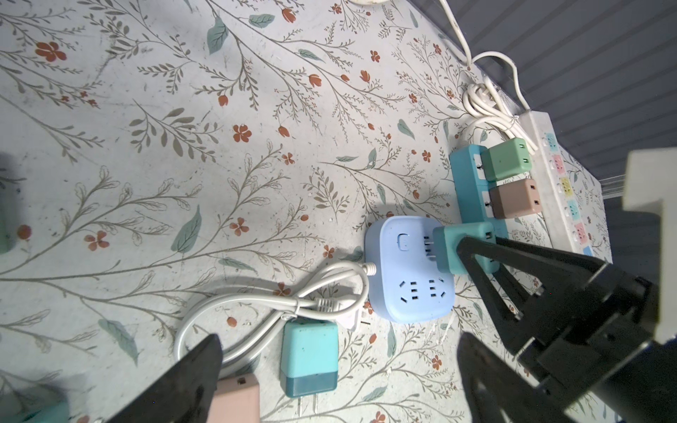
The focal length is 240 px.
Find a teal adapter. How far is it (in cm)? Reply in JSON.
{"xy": [309, 365], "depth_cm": 17.9}
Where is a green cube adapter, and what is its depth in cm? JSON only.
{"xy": [506, 160], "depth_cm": 30.3}
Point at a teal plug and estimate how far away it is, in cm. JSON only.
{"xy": [447, 235], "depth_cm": 21.5}
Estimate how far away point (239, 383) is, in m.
0.171
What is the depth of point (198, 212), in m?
0.187
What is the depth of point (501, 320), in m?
0.167
